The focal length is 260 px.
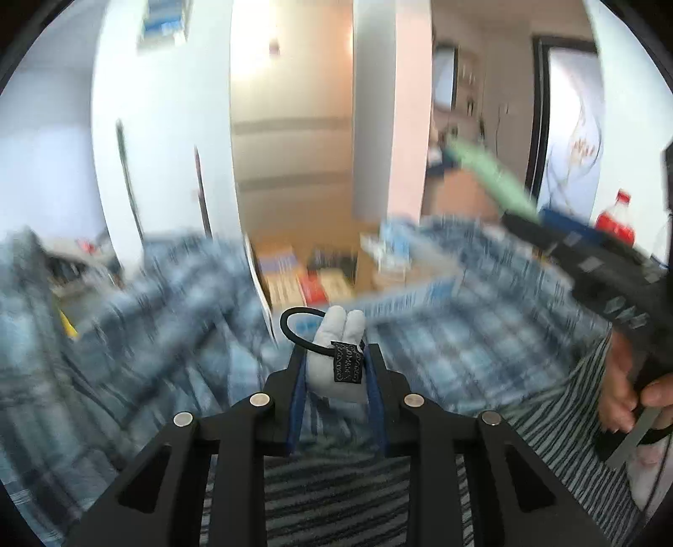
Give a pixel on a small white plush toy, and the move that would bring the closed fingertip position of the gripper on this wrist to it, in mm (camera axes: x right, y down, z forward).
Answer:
(339, 364), offset (2, 1, -21)

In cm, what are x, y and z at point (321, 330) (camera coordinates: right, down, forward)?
(-0.7, 2.3, 12.9)

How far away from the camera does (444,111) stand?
154.7 centimetres

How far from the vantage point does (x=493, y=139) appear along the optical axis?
1637 mm

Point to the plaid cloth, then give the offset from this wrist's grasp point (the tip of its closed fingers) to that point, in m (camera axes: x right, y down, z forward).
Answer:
(442, 349), offset (0.106, 0.031, 0.107)

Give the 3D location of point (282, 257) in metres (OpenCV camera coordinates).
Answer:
(-0.073, -0.035, 0.345)

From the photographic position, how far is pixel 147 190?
1.188 metres

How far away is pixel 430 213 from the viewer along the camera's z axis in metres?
1.537

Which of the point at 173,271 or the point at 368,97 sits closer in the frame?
the point at 173,271

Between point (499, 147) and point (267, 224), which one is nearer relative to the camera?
point (267, 224)

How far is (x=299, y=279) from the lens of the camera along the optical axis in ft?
0.961

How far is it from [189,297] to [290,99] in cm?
96.0

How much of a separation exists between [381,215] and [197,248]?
1227 millimetres

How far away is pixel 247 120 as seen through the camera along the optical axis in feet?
2.740

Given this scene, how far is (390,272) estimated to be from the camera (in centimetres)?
32.3

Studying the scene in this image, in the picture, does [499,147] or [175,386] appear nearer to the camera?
[175,386]

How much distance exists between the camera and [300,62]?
2.493ft

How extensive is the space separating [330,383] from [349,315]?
0.043 meters

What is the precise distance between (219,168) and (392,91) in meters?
1.064
